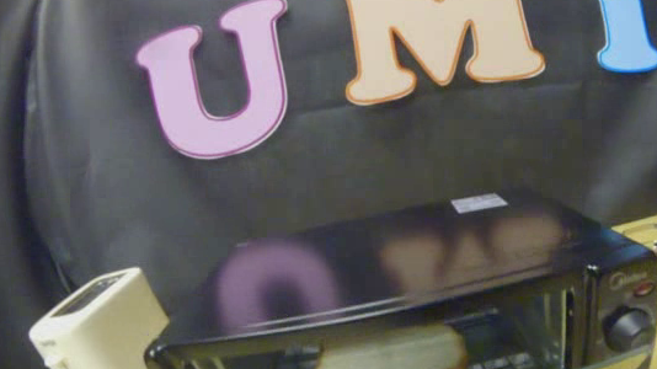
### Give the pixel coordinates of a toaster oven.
420,314

